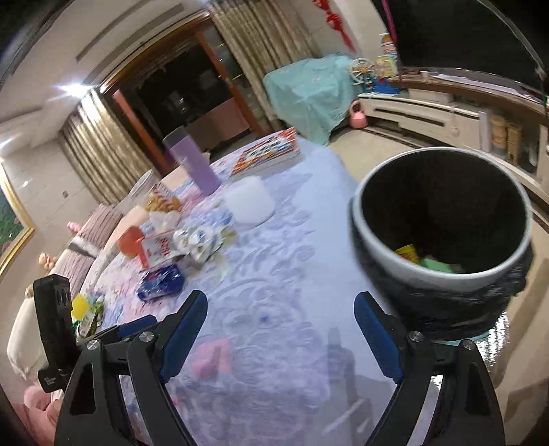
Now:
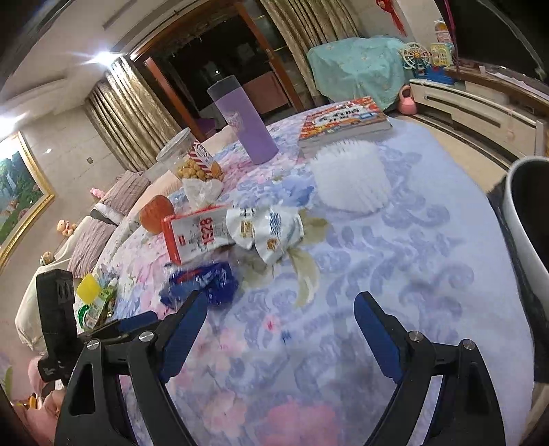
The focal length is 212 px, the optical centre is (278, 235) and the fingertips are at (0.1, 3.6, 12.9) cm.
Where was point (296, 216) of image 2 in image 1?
[218, 232]
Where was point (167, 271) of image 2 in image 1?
[141, 275]
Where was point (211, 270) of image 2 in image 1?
[167, 269]
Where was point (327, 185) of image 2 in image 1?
[234, 209]
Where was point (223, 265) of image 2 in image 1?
[174, 266]
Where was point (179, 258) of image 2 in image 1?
[148, 265]
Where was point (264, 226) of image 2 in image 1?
[194, 239]
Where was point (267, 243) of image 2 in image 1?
[197, 249]
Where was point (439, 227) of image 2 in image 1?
[301, 225]
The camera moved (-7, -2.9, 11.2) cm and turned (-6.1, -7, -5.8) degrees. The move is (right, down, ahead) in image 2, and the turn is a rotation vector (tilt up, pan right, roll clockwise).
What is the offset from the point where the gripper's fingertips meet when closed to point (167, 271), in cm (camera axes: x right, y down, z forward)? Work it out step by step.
Same point in image 1: (141, 275)
Lens distortion: large, but it mostly cancels out here
Corrected for the turn = (141, 275) rotated by (6.1, 7, 5.8) degrees = (174, 238)
Disparity in y = 238 - 271 = -33 px
Pixels from centre = 238 - 235 = 3 px
Depth = (focal length · move down - pixels from centre · move ahead) / disparity = (212 · (-2.9) - 3 · 11.2) / (-33) = (-614.8 - 33.6) / (-33) = -648.4 / (-33) = 19.6 cm
Right of the camera ≈ -11.5 cm
Down from the camera ≈ 3.8 cm
From the fingertips = (right, down, depth) - fingertips = (-11.5, 3.8, 19.6) - (0.1, 3.6, 12.9) = (-11.6, 0.2, 6.7) cm
Between the fingers? no
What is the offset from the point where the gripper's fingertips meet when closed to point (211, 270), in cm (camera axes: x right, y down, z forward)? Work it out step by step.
Same point in image 1: (167, 269)
Lens distortion: large, but it mostly cancels out here
Corrected for the turn = (167, 269) rotated by (6.1, 7, 5.8) degrees = (197, 236)
Disparity in y = 236 - 270 = -34 px
Pixels from centre = 236 - 235 = 1 px
Depth = (focal length · move down - pixels from centre · move ahead) / disparity = (212 · (-2.9) - 1 · 11.2) / (-34) = (-614.8 - 11.2) / (-34) = -626 / (-34) = 18.4 cm
Right of the camera ≈ -6.1 cm
Down from the camera ≈ 3.1 cm
From the fingertips = (right, down, depth) - fingertips = (-6.1, 3.1, 18.4) - (0.1, 3.6, 12.9) = (-6.2, -0.5, 5.5) cm
Between the fingers? no
